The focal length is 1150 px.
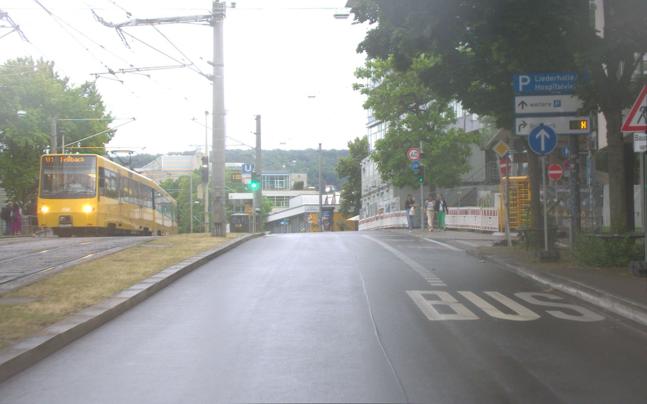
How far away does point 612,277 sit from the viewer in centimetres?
1657

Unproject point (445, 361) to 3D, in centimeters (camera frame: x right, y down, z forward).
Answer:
(106, 139, 988)

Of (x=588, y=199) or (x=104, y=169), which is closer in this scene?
(x=588, y=199)

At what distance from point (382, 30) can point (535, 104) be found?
5.01 meters

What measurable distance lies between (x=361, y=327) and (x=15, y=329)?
3.57 meters

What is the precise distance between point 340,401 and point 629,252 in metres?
13.4

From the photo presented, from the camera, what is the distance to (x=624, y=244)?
66.7 feet

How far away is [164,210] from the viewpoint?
66.7 metres

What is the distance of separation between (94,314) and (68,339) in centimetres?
130

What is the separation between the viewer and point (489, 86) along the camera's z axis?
2905cm

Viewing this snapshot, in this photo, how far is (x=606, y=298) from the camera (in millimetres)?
15216

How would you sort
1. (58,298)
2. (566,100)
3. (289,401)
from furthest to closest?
(566,100) → (58,298) → (289,401)

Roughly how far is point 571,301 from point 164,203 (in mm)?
52884

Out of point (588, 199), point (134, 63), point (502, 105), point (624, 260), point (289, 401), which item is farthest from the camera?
point (588, 199)

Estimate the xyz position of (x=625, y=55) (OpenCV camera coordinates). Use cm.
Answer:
(510, -237, 1932)

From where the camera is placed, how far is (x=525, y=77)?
26.9 metres

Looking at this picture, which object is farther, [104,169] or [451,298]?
[104,169]

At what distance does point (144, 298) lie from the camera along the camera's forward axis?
1489 centimetres

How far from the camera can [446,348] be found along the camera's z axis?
34.6ft

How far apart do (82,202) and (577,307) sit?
35.2m

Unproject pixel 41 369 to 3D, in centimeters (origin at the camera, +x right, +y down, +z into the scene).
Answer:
(-224, 137, 925)

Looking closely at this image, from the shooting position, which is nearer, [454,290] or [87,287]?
[87,287]

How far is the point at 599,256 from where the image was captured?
67.1ft
